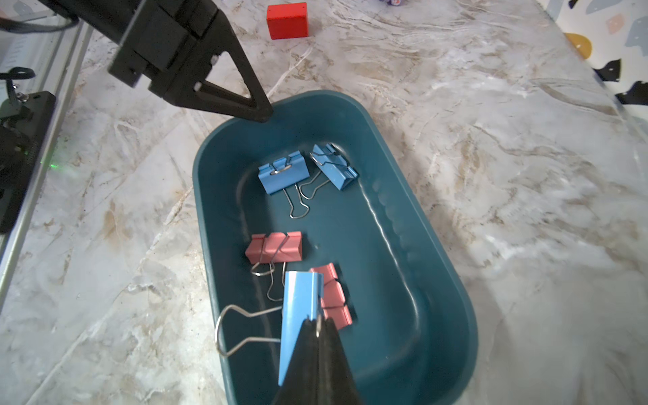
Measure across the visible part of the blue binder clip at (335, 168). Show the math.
True size ~ 5.4 cm
Edge pixels: (315, 144), (348, 183)
Apparent size = sqrt((348 - 315)**2 + (183 - 144)**2) = 51 px
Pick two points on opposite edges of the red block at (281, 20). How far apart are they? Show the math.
True size ~ 5.8 cm
Edge pixels: (267, 22), (307, 19)
Apparent size = sqrt((307 - 267)**2 + (22 - 19)**2) = 40 px
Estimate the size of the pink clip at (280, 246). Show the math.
True size ~ 5.4 cm
Edge pixels: (246, 249), (301, 245)
Apparent size = sqrt((301 - 246)**2 + (249 - 245)**2) = 55 px
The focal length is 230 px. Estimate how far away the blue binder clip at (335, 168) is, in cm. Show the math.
Depth = focal length * true size / apparent size = 230 * 5.4 / 51 = 24.4 cm
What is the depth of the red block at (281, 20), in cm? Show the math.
Depth = focal length * true size / apparent size = 230 * 5.8 / 40 = 33.4 cm
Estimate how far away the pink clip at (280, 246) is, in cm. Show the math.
Depth = focal length * true size / apparent size = 230 * 5.4 / 55 = 22.6 cm
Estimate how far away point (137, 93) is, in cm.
32.9
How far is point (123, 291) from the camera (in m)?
0.231
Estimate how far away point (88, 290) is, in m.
0.233
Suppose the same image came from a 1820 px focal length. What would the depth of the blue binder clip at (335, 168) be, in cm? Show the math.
Depth = focal length * true size / apparent size = 1820 * 5.4 / 51 = 192.7 cm
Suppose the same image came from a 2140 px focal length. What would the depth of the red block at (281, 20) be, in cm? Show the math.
Depth = focal length * true size / apparent size = 2140 * 5.8 / 40 = 310.3 cm
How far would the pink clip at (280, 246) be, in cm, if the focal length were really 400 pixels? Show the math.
Depth = focal length * true size / apparent size = 400 * 5.4 / 55 = 39.3 cm
